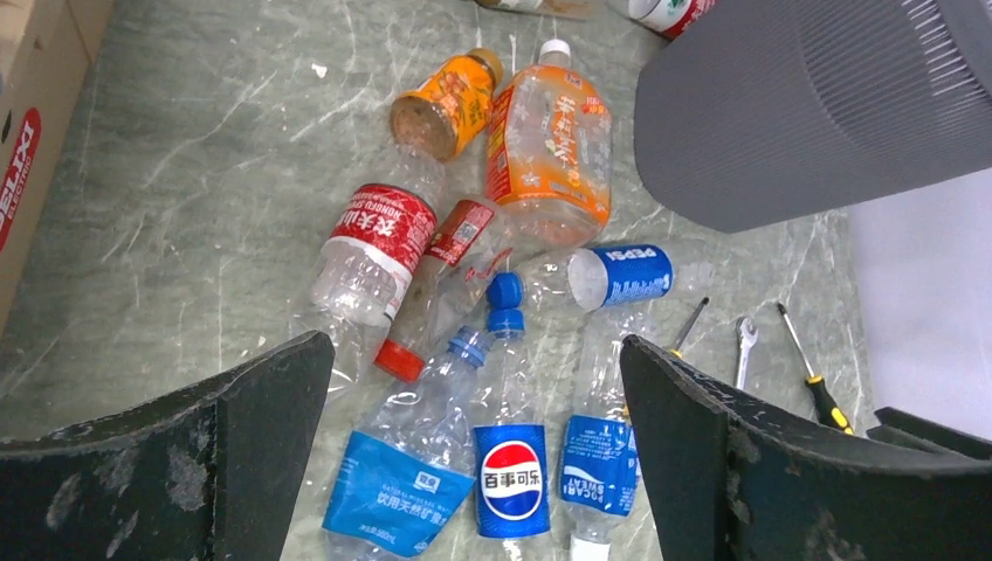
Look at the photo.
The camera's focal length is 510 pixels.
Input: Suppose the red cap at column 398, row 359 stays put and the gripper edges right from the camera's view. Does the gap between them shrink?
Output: no
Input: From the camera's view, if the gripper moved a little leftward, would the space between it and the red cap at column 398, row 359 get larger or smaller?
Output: smaller
